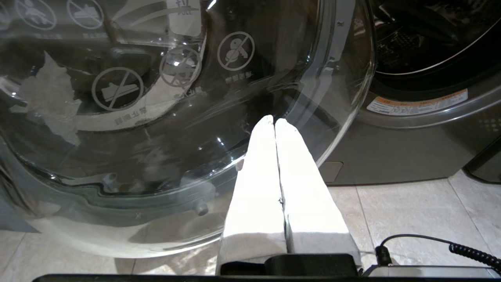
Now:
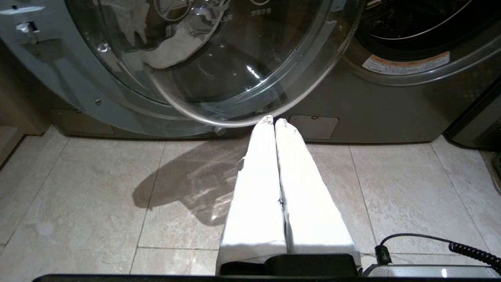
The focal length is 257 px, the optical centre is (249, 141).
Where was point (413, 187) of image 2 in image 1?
[432, 235]
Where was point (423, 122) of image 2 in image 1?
[439, 160]
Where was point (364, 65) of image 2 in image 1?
[369, 107]
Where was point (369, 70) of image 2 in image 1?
[375, 112]
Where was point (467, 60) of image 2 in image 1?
[489, 98]
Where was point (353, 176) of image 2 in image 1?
[362, 225]
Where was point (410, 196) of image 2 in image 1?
[430, 247]
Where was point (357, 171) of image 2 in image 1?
[366, 218]
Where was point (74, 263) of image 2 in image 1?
out of view
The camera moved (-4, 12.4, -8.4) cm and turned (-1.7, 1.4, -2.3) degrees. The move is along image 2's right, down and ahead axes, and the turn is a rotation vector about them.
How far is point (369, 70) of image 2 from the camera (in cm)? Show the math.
Same point in image 1: (375, 112)
Lens distortion: small
With the camera's turn undone = (375, 112) rotated by (1.7, -1.4, 2.3) degrees = (369, 110)
Shift in y = 110 - 70 = 40 px
Pixels from centre = 110 - 141 = -31 px
Depth = (focal length × move down - pixels from centre × move ahead) / shift = (257 × 12.4 - (-31) × (-8.4)) / 40 = (3186.8 - 260.4) / 40 = 2926.4 / 40 = 73.2 cm
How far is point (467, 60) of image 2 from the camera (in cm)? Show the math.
Same point in image 1: (489, 98)
Lens distortion: small
With the camera's turn undone = (489, 98) rotated by (1.7, -1.4, 2.3) degrees = (480, 101)
Shift in y = 101 - 60 = 41 px
Pixels from centre = 101 - 141 = -40 px
Depth = (focal length × move down - pixels from centre × move ahead) / shift = (257 × 12.4 - (-40) × (-8.4)) / 41 = (3186.8 - 336) / 41 = 2850.8 / 41 = 69.5 cm
